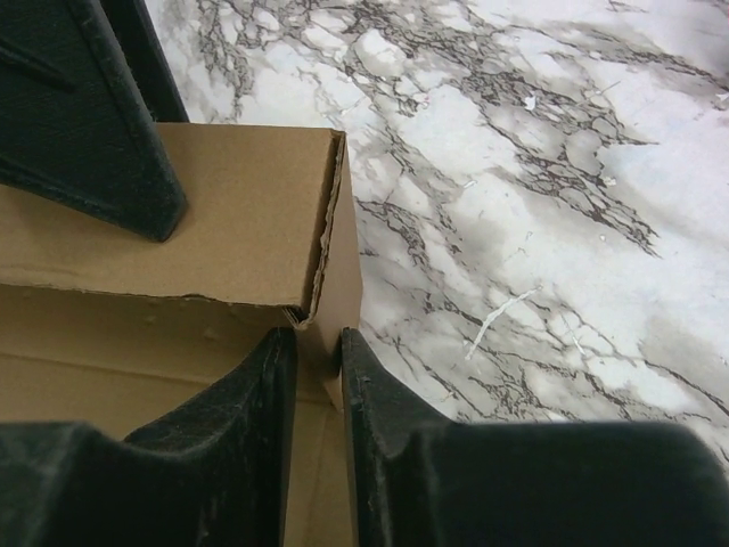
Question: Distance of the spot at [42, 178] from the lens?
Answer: The spot at [42, 178] sits about 9.7cm away.

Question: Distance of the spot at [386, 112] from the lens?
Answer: The spot at [386, 112] sits about 24.7cm away.

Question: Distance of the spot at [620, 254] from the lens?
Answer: The spot at [620, 254] sits about 20.4cm away.

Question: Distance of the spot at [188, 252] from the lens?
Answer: The spot at [188, 252] sits about 10.9cm away.

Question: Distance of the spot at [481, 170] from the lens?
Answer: The spot at [481, 170] sits about 22.7cm away.

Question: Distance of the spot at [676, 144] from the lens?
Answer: The spot at [676, 144] sits about 22.6cm away.

